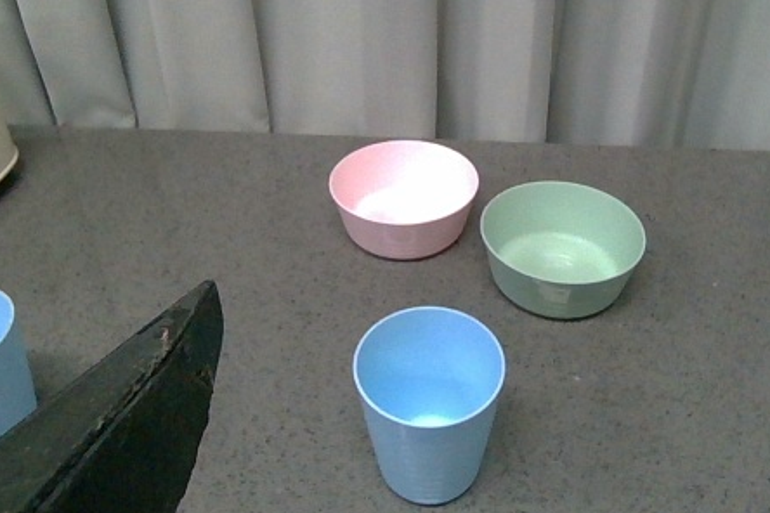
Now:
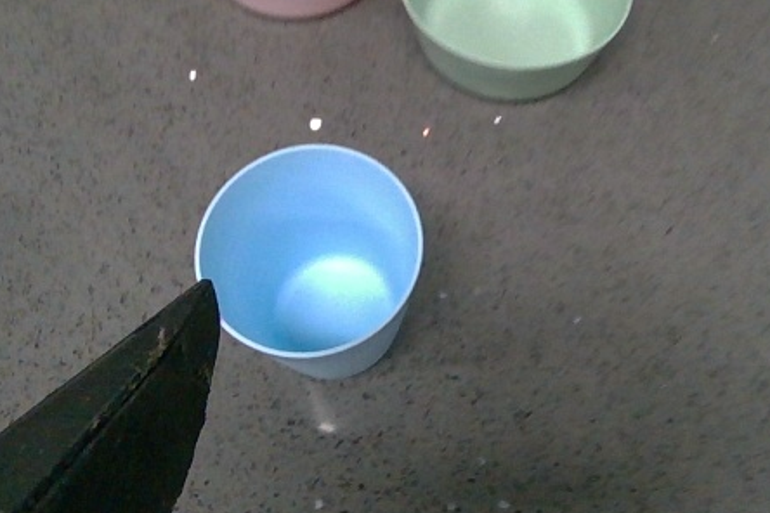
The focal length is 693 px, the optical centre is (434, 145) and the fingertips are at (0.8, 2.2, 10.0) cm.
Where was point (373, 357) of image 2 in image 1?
[460, 482]
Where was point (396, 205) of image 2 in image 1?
[486, 352]
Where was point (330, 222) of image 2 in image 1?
[433, 378]
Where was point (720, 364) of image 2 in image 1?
out of view
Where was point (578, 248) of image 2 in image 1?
[618, 423]
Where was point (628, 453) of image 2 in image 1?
out of view
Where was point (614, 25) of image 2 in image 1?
[634, 260]
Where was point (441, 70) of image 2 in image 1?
[508, 296]
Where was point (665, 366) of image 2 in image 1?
out of view
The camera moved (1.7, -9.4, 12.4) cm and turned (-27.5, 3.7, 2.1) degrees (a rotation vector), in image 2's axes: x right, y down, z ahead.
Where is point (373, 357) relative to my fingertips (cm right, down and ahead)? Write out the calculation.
Match in image 1: (460, 482)
Lens distortion: small
Corrected for the turn = (460, 482) rotated by (27.5, -3.7, -2.1) degrees = (419, 126)
Disparity in y = 126 - 357 = -231 px
Pixels from centre = 126 - 145 = -19 px
Depth = (focal length * move down - pixels from centre * move ahead) / disparity = (693 * (-9.4) - (-19) * 12.4) / (-231) = (-6514.2 - (-235.6)) / (-231) = -6278.6 / (-231) = 27.2 cm
Right of the camera = (x - centre x) * depth / focal length = (373 - 434) * 27.2 / 693 = -2.4 cm
Down from the camera = (y - centre y) * depth / focal length = (357 - 145) * 27.2 / 693 = 8.3 cm
Offset = (right, down, depth) - fingertips = (-2.4, 8.3, 27.2) - (0.8, 2.2, 10.0) = (-3.2, 6.1, 17.2) cm
Between the fingers? no
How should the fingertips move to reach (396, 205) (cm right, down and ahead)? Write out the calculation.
Match in image 1: (486, 352)
Lens distortion: small
Corrected for the turn = (486, 352) rotated by (27.5, -3.7, -2.1) degrees = (441, 11)
Disparity in y = 11 - 205 = -194 px
Pixels from centre = 11 - 145 = -134 px
Depth = (focal length * move down - pixels from centre * move ahead) / disparity = (693 * (-9.4) - (-134) * 12.4) / (-194) = (-6514.2 - (-1661.6)) / (-194) = -4852.6 / (-194) = 25.0 cm
Right of the camera = (x - centre x) * depth / focal length = (396 - 434) * 25.0 / 693 = -1.4 cm
Down from the camera = (y - centre y) * depth / focal length = (205 - 145) * 25.0 / 693 = 2.2 cm
Offset = (right, down, depth) - fingertips = (-1.4, 2.2, 25.0) - (0.8, 2.2, 10.0) = (-2.2, 0.0, 15.0) cm
Between the fingers? no
